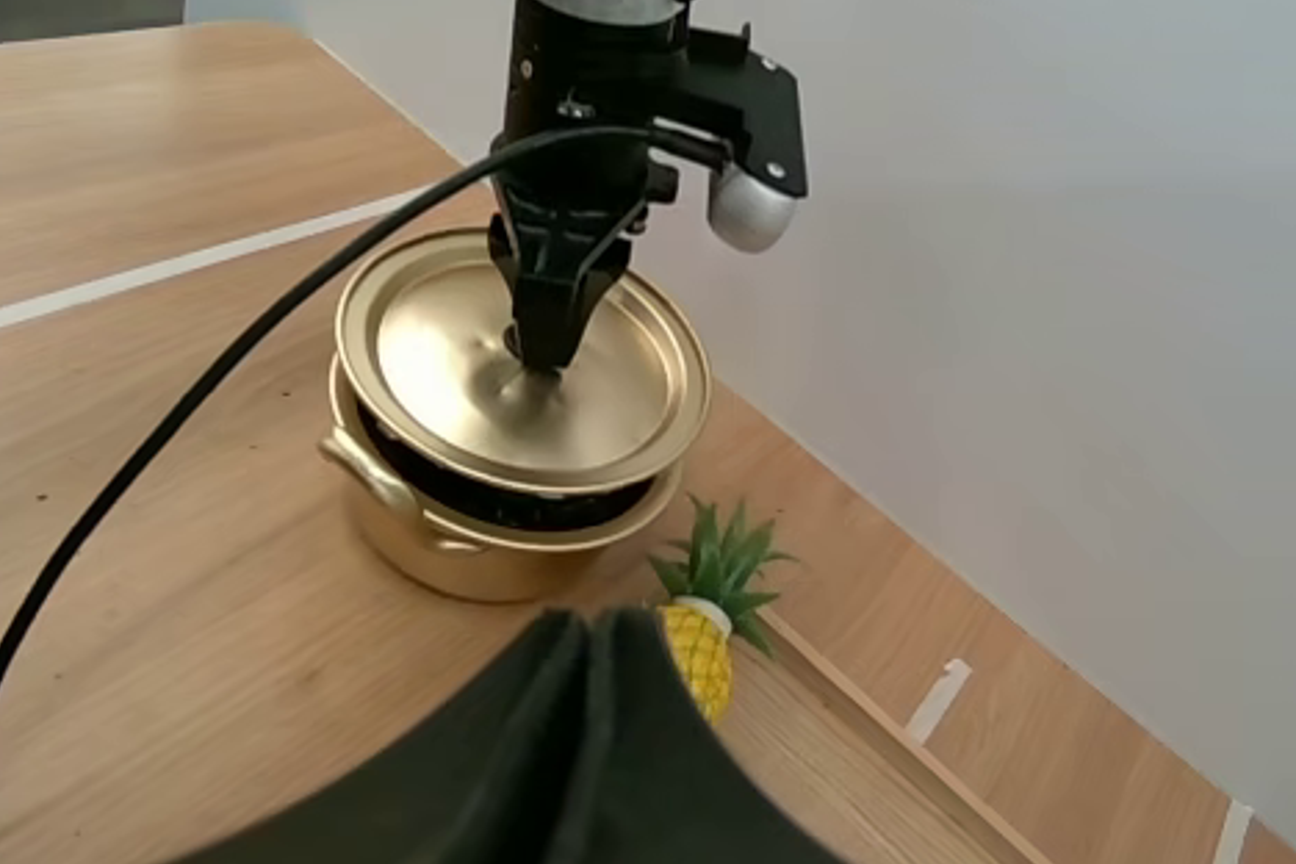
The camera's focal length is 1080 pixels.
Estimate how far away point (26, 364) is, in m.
0.492
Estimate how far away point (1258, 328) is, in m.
0.499
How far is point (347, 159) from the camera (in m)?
0.711
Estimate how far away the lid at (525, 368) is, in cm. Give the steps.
Actual span ≈ 16.5 cm
Edges: (339, 314), (701, 419)
Span in the image = √((701 - 339)² + (419 - 314)²) = 377 px
Depth = focal length × actual span / span in the image = 1080 × 16.5 / 377 = 47.3 cm
